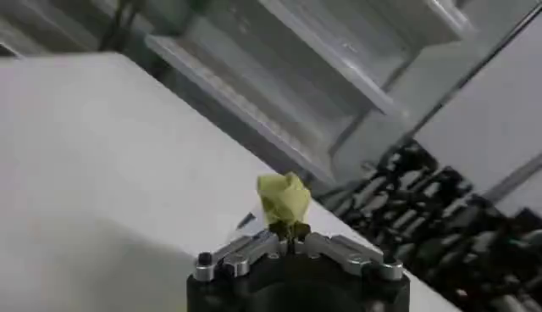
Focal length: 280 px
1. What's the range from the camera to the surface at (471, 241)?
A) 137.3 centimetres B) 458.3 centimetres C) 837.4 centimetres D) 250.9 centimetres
A
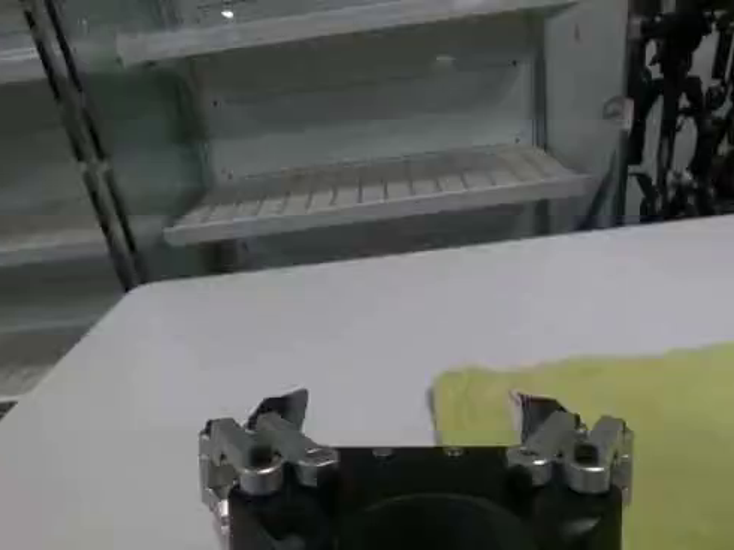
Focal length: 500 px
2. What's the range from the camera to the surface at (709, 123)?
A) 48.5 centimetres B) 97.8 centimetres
B
